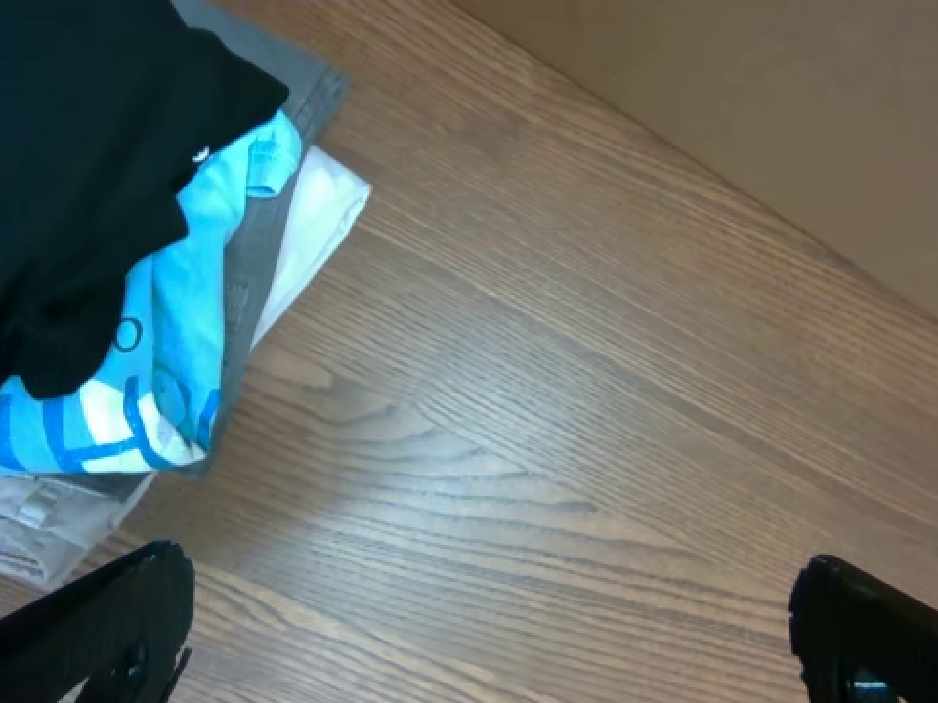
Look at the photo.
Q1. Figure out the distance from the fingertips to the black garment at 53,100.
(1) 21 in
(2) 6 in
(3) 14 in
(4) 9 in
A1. (4) 9 in

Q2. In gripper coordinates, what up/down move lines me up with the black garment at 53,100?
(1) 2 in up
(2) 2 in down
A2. (1) 2 in up

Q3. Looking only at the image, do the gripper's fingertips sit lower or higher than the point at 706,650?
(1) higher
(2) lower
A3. (1) higher

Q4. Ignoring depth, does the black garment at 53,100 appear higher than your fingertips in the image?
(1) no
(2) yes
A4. (2) yes

